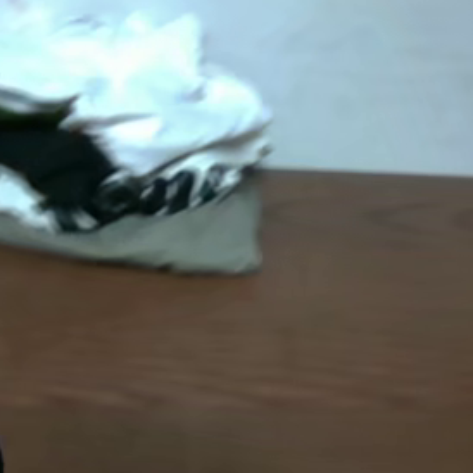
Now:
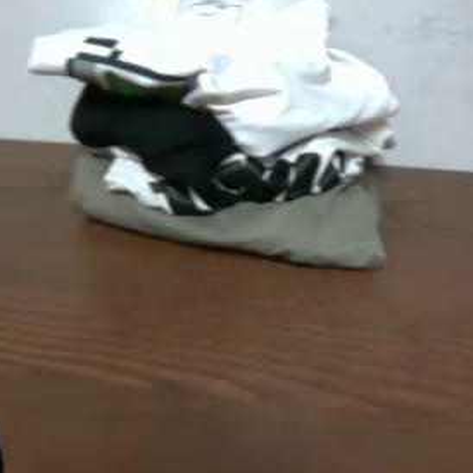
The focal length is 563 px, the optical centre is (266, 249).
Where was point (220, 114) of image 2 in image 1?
[97, 138]
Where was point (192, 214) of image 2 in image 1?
[76, 232]
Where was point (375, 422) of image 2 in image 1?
[249, 417]
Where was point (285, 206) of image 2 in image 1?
[166, 219]
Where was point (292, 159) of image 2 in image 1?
[170, 176]
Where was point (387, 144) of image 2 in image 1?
[264, 151]
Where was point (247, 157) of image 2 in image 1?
[126, 177]
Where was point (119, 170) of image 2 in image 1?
[1, 191]
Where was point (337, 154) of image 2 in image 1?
[213, 169]
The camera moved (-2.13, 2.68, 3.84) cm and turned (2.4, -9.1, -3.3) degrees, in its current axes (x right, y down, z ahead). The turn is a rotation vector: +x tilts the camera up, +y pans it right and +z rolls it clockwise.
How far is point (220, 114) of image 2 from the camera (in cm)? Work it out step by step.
Match in image 1: (97, 138)
Lens distortion: small
Corrected for the turn = (97, 138) rotated by (-2.4, 9.1, 3.3) degrees = (197, 159)
Shift in y = 159 − 114 = 45 px
Pixels from centre = 159 − 249 = -90 px
Depth = (focal length × move down − pixels from centre × move ahead) / shift = (563 × 2.68 − (-90) × 3.84) / 45 = (1508.84 − (-345.6)) / 45 = 1854.44 / 45 = 41.2 cm
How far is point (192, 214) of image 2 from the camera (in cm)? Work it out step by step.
Match in image 1: (76, 232)
Lens distortion: small
Corrected for the turn = (76, 232) rotated by (-2.4, 9.1, 3.3) degrees = (172, 248)
Shift in y = 248 − 214 = 34 px
Pixels from centre = 248 − 249 = -1 px
Depth = (focal length × move down − pixels from centre × move ahead) / shift = (563 × 2.68 − (-1) × 3.84) / 34 = (1508.84 − (-3.84)) / 34 = 1512.68 / 34 = 44.5 cm
